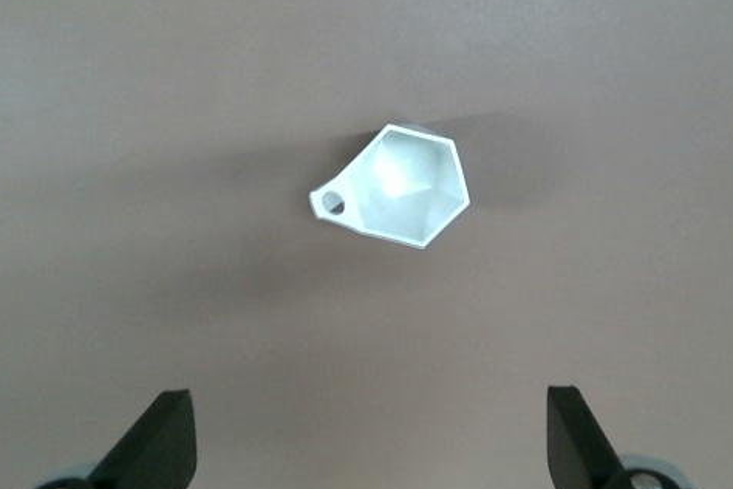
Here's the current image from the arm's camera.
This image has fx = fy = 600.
[INFO] the cup at 404,188 sideways distance from gripper: 0.9 centimeters right
[INFO] remaining fingertip advance to the cup at 404,188: 32.2 centimeters
[INFO] gripper-frame up/down to the cup at 404,188: 1.7 centimeters up
